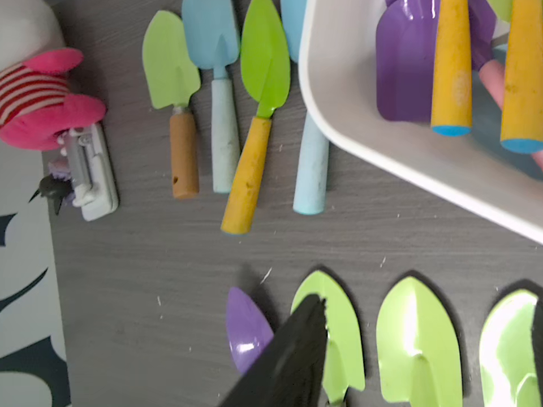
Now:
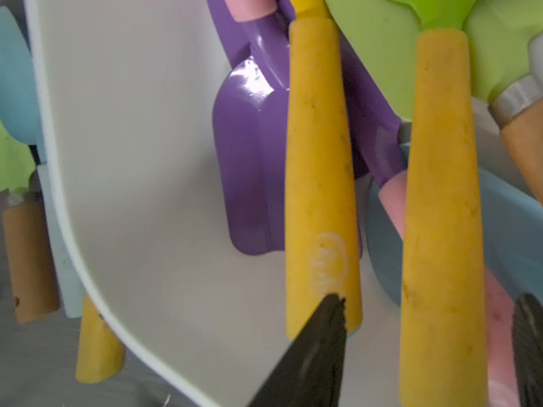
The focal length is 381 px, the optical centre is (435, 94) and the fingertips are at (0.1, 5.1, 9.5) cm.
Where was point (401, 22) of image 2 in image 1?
out of view
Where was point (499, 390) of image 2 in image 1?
out of view
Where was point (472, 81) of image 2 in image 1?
out of view
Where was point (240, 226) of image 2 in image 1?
[383, 100]
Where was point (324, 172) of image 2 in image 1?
[461, 41]
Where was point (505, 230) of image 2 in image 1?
out of view
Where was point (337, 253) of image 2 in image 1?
[465, 82]
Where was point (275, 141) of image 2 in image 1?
[408, 48]
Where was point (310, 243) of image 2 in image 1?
[453, 75]
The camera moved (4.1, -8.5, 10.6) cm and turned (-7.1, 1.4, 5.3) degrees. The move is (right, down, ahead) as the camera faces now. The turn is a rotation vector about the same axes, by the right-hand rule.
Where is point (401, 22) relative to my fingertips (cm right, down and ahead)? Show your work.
Match in image 1: out of view, so can't triangulate
Estimated depth ~ 12.1 cm
Right of the camera ~ -1.1 cm
Down from the camera ~ -2.1 cm
From the fingertips = (right, down, depth) - fingertips = (-1.1, -2.1, 12.1) - (0.1, 5.1, 9.5) = (-1.2, -7.2, 2.6) cm
Is that point where the fingertips would close? no
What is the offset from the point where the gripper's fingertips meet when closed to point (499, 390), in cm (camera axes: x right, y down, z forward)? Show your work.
Match in image 1: out of view, so can't triangulate
Estimated depth ~ 11.4 cm
Right of the camera ~ 1.9 cm
Down from the camera ~ 8.3 cm
From the fingertips = (right, down, depth) - fingertips = (1.9, 8.3, 11.4) - (0.1, 5.1, 9.5) = (1.8, 3.2, 1.9) cm
Is that point where the fingertips would close? no
